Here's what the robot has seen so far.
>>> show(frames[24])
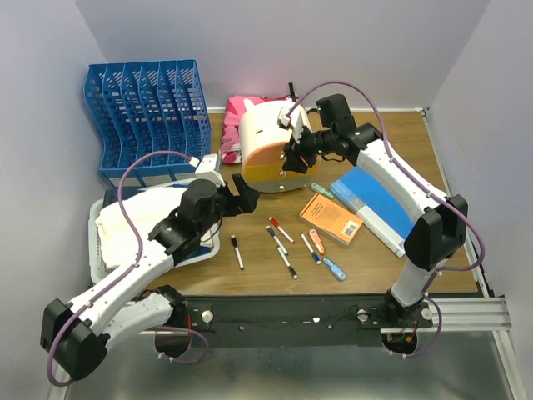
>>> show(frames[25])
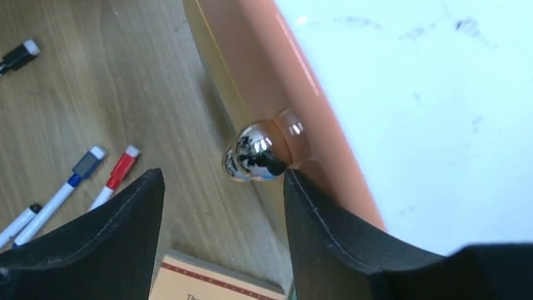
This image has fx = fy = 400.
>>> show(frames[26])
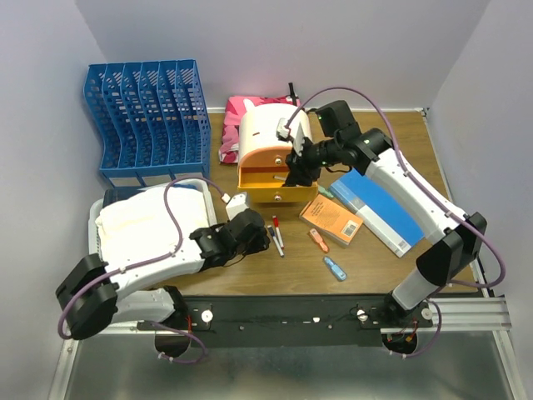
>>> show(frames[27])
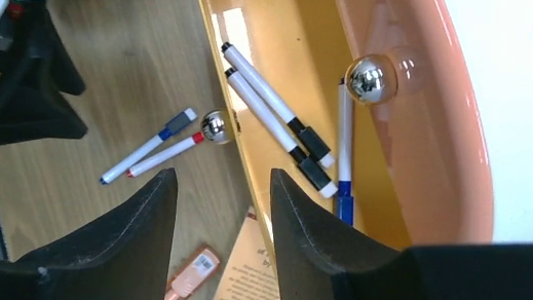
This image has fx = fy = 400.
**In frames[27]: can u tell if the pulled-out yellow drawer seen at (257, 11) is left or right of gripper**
right

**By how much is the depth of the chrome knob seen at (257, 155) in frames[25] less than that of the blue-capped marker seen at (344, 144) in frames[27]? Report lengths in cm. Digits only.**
13.9

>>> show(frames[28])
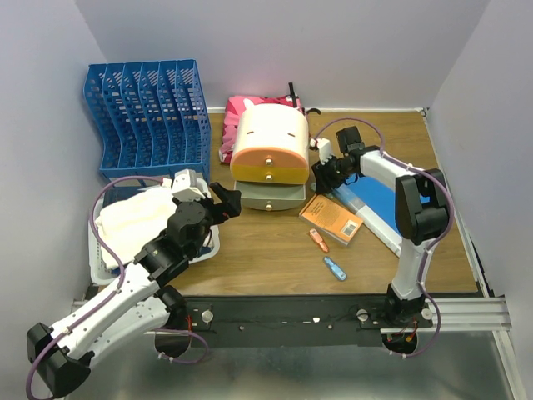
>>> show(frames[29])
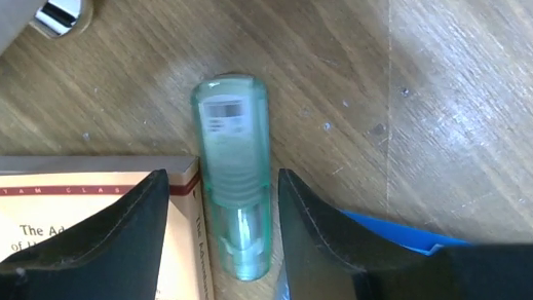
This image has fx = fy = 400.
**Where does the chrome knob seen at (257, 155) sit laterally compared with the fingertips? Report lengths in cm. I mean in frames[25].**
1.2 right

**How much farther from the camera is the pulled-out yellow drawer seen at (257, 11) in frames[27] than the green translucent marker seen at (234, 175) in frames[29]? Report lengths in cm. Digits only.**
14.0

